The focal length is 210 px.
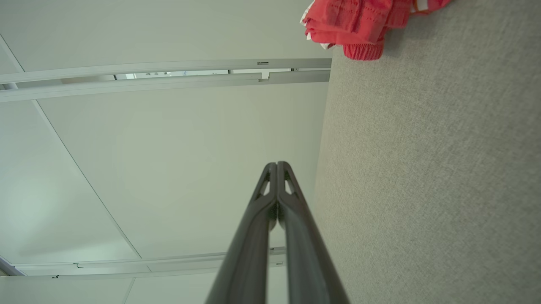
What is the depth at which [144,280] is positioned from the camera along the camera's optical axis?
1.171m

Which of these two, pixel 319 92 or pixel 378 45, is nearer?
pixel 378 45

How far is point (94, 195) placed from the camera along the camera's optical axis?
875 mm

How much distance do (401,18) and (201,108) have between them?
0.670 metres

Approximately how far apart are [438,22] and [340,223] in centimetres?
28.7

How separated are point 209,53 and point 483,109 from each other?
2.182 ft

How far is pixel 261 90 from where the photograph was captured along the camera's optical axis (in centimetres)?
71.5

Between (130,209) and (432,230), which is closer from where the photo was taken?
(432,230)

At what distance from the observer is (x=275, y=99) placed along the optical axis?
73.6 centimetres

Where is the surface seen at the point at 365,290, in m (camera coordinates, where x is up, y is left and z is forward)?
(-0.185, -0.125, 0.272)

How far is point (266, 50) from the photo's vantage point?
0.647 m

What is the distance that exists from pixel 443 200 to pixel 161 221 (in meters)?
1.126

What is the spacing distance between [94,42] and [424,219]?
33.19 inches

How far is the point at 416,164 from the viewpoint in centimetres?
17.5

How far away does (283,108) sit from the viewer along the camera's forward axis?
0.758 metres

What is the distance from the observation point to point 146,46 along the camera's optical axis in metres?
0.607

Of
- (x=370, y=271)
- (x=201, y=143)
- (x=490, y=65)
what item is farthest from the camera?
(x=201, y=143)

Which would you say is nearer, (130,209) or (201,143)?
(201,143)

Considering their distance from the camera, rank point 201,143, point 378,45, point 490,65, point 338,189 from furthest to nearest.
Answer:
point 201,143
point 338,189
point 378,45
point 490,65

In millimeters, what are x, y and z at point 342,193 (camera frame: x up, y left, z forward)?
(-65, -110, 320)

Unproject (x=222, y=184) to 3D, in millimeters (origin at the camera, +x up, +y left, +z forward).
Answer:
(-149, 214, 926)

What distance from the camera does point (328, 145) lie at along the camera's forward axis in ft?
1.250

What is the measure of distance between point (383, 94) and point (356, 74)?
66 millimetres
